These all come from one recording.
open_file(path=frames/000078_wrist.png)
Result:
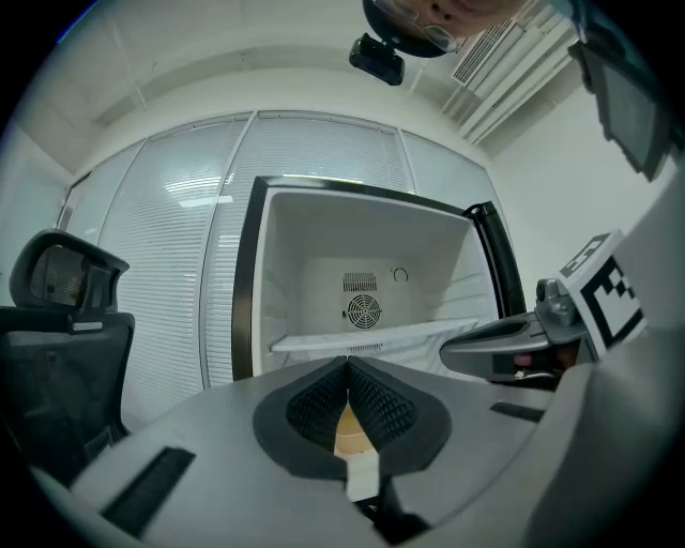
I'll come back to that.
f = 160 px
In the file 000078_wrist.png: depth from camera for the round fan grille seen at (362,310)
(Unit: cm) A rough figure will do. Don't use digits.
Thirty-nine centimetres.

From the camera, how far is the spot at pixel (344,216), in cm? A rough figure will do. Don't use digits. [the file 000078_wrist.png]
Twenty-five centimetres.

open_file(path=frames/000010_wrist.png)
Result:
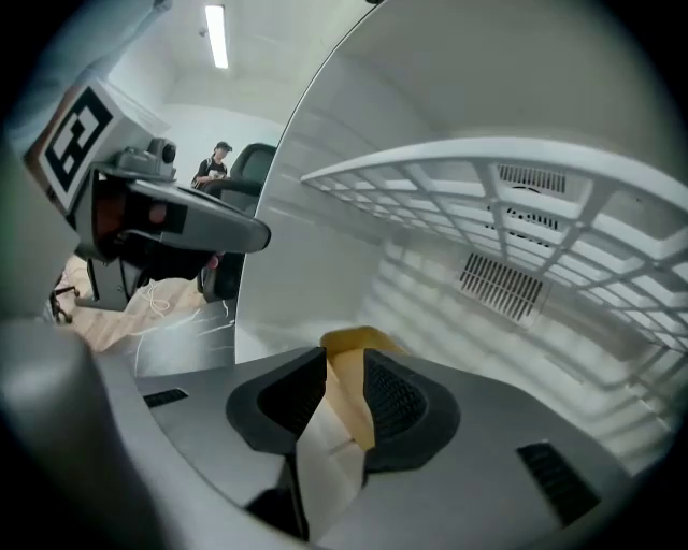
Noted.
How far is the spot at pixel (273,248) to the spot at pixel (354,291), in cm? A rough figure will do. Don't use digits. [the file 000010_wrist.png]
Fifteen centimetres.

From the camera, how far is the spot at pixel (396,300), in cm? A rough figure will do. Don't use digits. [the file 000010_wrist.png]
Twenty-five centimetres.

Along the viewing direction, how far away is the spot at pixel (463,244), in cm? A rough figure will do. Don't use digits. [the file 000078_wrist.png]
Twenty-nine centimetres.

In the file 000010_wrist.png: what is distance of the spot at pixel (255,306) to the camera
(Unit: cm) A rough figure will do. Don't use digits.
Twenty-one centimetres.

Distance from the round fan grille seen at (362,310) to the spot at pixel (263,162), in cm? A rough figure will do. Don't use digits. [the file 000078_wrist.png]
Ninety-three centimetres.

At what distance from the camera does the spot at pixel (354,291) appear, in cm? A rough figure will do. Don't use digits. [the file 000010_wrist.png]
Twenty-eight centimetres.

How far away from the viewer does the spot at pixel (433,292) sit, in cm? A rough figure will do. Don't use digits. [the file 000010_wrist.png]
Twenty centimetres.

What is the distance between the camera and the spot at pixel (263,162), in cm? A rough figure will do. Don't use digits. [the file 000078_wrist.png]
Seventy-three centimetres.

